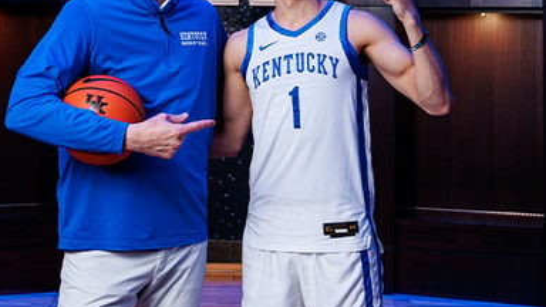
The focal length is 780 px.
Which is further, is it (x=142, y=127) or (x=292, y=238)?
(x=292, y=238)

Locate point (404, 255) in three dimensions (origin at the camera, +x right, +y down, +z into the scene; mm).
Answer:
(808, 624, 4845)

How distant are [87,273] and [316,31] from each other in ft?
2.75

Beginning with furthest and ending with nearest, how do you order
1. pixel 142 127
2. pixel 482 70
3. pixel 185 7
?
pixel 482 70, pixel 185 7, pixel 142 127

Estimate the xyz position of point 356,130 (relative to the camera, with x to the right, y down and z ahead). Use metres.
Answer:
(0.22, -0.06, 2.04)

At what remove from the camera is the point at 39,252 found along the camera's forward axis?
4.71m

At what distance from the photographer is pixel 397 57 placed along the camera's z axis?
2.01 meters

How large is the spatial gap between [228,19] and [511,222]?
220 centimetres

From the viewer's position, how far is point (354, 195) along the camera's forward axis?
2026mm

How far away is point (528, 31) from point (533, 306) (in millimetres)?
1678

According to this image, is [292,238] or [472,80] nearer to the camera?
[292,238]

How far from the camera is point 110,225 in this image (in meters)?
1.79

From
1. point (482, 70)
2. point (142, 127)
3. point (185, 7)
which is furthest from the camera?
point (482, 70)

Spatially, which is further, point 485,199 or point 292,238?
point 485,199

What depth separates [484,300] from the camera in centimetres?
470

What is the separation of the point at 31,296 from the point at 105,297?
3029 mm

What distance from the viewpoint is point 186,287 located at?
1.92 m

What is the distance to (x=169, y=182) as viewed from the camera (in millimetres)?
1844

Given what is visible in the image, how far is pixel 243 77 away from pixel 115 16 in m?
0.42

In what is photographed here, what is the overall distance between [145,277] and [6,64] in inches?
137

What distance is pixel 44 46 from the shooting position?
176cm

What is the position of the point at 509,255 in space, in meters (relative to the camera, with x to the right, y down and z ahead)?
(1.40, 0.60, 4.68)

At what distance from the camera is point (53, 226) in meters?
4.73
